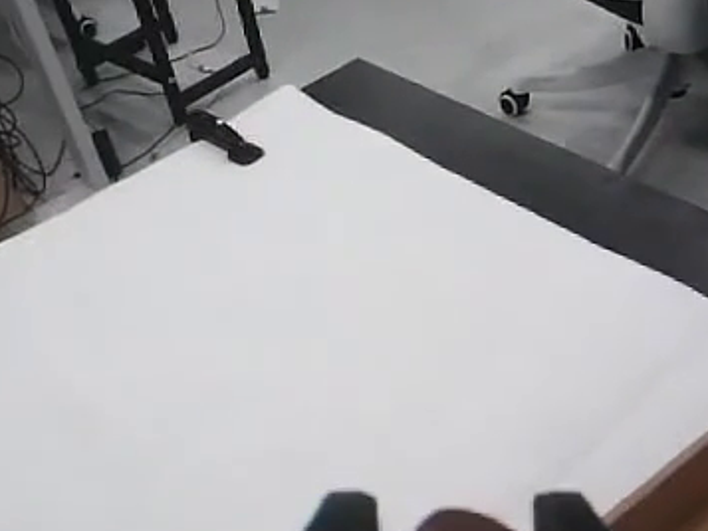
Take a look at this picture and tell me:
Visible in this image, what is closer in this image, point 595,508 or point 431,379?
point 595,508

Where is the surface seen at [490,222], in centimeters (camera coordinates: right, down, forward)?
(8.8, -2.8, 62.3)

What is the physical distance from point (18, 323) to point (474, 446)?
0.301 m

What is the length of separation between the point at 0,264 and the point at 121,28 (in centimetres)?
195.3

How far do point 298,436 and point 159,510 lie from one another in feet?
0.252

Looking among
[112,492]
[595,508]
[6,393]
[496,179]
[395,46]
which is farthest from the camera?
[395,46]

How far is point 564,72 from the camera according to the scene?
212.1 centimetres

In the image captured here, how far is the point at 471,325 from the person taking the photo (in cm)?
55.5

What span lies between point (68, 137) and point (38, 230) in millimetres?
1342

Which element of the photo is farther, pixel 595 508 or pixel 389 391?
pixel 389 391

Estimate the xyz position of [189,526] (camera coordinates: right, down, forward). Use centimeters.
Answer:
(-8.0, 12.8, 48.3)

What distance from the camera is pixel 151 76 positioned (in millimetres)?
2266

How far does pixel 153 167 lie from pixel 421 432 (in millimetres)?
332

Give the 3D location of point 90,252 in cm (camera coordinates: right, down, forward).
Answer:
(-17.3, -0.8, 66.6)

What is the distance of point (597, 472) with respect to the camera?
1.520ft

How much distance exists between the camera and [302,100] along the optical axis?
0.773 m

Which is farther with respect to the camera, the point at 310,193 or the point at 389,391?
the point at 310,193

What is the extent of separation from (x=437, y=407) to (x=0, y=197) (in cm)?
160.9

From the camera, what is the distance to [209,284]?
622mm

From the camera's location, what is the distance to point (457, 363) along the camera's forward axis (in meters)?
0.535

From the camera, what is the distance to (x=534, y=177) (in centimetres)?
65.4

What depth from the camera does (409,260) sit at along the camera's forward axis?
1.993 feet

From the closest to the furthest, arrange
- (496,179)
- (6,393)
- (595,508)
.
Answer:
(595,508), (6,393), (496,179)
